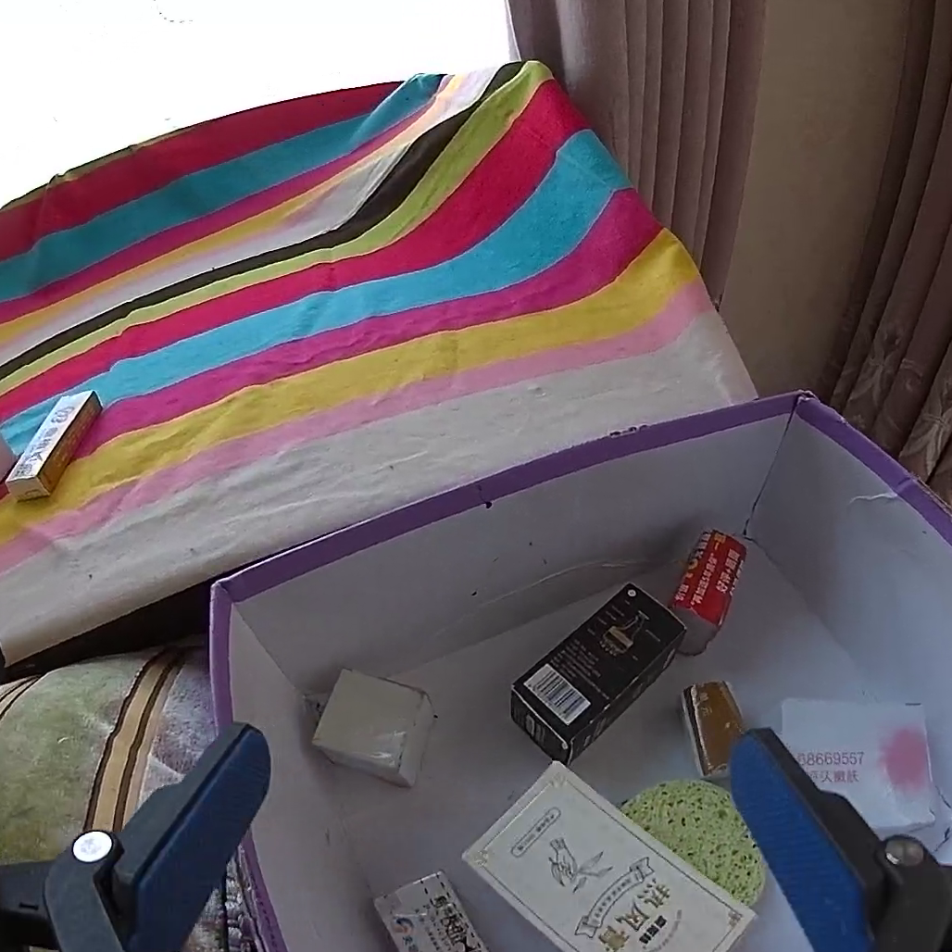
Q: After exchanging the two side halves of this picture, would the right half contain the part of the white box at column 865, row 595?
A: no
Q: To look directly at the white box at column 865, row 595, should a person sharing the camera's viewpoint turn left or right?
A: right
